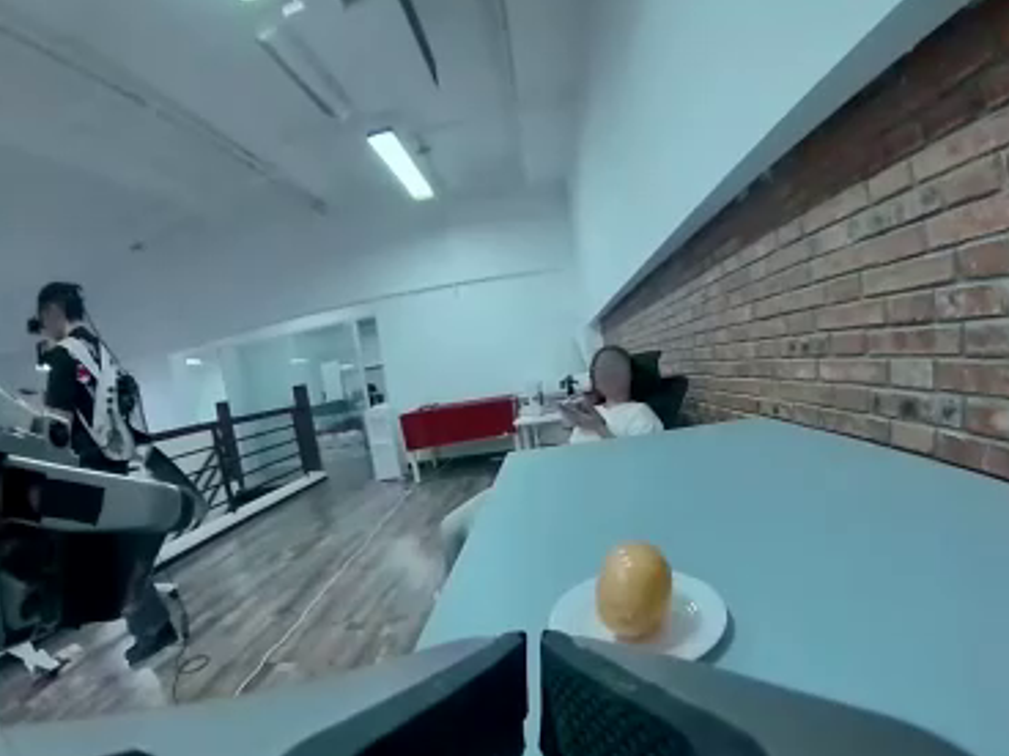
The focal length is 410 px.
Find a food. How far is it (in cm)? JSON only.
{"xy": [634, 587], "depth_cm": 30.4}
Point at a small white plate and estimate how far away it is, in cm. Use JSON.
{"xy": [695, 625], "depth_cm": 31.9}
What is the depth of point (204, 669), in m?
1.34
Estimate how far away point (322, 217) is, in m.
4.25
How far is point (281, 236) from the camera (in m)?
4.26
